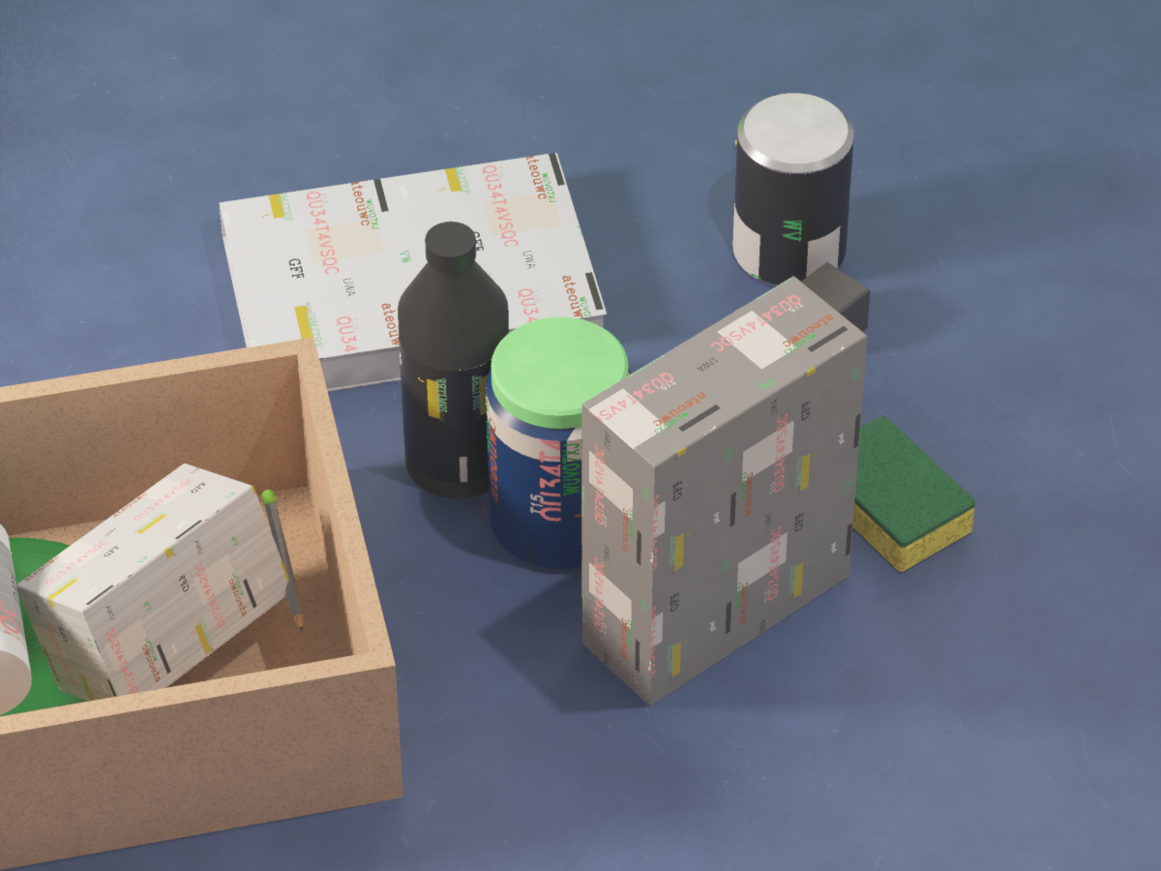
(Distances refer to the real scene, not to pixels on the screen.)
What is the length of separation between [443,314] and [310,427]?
10.6 cm

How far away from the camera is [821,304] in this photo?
2.166 m

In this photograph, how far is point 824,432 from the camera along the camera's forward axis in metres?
2.182

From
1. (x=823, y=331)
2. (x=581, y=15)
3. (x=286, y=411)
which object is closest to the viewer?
(x=823, y=331)

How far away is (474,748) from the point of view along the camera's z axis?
2.215 metres

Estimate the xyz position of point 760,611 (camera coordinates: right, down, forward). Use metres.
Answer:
(0.107, 0.104, 2.256)

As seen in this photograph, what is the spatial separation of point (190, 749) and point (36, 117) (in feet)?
2.063

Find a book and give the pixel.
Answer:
[375,249]

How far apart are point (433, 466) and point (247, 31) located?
1.498ft

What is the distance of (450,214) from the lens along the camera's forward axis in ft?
8.116

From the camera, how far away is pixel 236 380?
2270 millimetres

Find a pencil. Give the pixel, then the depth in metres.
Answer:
(284, 556), 2.244 metres

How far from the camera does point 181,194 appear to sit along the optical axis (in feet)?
8.309

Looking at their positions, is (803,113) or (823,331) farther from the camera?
(803,113)

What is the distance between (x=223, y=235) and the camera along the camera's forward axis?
250.2 cm

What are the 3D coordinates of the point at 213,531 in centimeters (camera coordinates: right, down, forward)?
(-21.1, 5.5, 218.7)

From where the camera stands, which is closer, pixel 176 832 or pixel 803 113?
pixel 176 832

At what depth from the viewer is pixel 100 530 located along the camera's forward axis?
7.234 feet

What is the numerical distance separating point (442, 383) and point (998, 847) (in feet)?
1.411
